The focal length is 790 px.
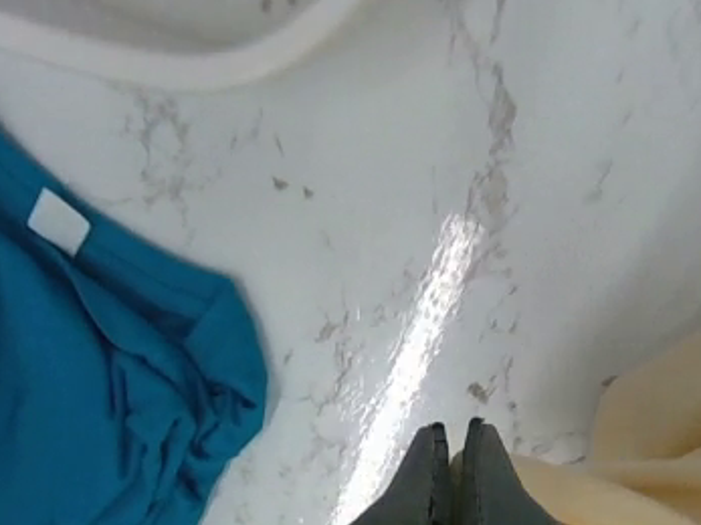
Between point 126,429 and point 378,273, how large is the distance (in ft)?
0.426

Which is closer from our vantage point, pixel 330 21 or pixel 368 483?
pixel 330 21

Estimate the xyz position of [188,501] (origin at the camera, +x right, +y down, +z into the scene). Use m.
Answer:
(-0.073, 0.110, 0.367)

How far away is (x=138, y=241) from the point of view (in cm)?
37.8

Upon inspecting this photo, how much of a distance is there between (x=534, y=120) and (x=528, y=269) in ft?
0.200

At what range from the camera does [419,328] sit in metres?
0.344

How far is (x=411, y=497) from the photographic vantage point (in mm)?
104

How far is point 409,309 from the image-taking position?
345 millimetres

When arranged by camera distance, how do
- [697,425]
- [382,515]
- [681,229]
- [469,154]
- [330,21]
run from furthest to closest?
[469,154]
[681,229]
[697,425]
[330,21]
[382,515]

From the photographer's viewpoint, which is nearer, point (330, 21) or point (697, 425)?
point (330, 21)

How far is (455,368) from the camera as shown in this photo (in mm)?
340

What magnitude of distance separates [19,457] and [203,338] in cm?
10.7

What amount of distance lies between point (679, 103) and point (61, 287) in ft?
0.909

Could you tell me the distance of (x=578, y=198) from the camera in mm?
320

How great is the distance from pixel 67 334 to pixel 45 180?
0.073 meters

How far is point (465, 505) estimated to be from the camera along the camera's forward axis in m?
0.103

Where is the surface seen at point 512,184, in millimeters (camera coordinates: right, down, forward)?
(67, -32, 328)

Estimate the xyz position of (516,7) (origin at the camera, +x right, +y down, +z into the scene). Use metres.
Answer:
(0.067, -0.102, 0.323)

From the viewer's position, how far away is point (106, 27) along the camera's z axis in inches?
12.89

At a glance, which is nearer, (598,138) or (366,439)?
(598,138)

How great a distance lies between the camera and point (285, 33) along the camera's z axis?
260 mm

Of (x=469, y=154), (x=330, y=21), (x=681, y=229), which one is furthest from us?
(x=469, y=154)

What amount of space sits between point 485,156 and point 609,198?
54 millimetres
